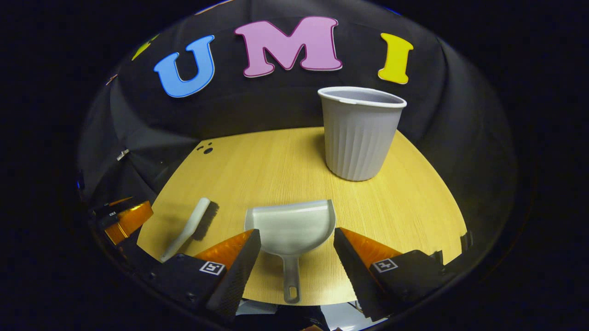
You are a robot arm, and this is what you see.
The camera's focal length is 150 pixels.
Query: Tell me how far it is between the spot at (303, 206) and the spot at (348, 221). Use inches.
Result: 4.4 inches
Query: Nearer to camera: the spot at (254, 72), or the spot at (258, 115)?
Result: the spot at (254, 72)
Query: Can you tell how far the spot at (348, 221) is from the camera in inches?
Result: 11.6 inches
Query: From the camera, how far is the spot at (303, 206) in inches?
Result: 13.2 inches
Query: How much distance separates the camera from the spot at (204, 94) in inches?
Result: 18.2 inches
